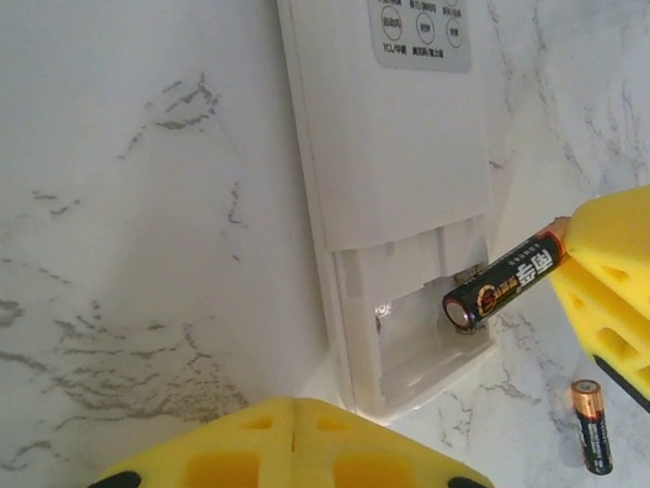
<question>If the image centre were the origin and the x-axis pointed right, would the battery @ (510, 280)'s x value be negative or positive? Return JSON.</question>
<answer>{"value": "positive"}</answer>
<question>Is it untrue that the battery @ (510, 280) is not right of the remote control? Return JSON.</question>
<answer>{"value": "yes"}</answer>
